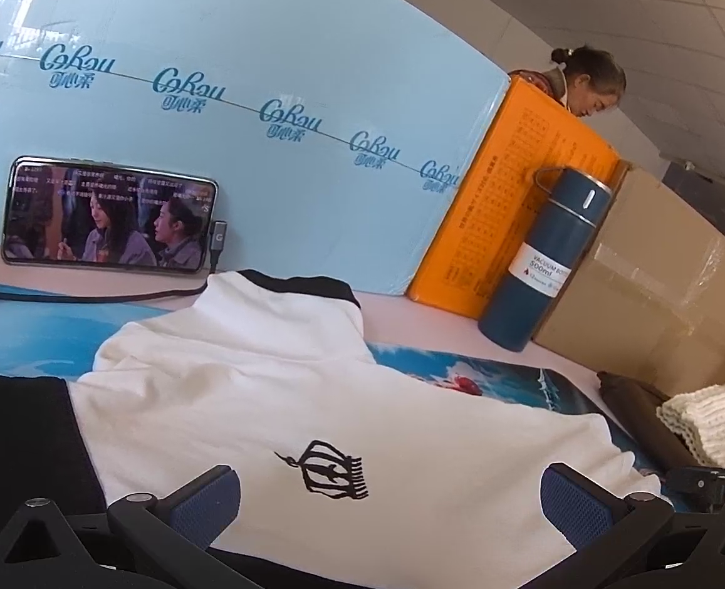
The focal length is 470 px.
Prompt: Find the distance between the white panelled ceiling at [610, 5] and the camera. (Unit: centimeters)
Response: Somewhere near 259.5 centimeters.

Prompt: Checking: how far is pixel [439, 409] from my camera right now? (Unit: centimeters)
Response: Depth: 29.3 centimeters.

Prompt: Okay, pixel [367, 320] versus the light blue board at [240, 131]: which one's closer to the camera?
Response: I'd say the light blue board at [240, 131].

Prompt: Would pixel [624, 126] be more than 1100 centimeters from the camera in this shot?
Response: no

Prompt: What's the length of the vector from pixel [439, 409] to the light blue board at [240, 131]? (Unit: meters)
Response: They're about 0.248 meters apart.

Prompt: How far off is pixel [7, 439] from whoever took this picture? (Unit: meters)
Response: Roughly 0.129 meters.

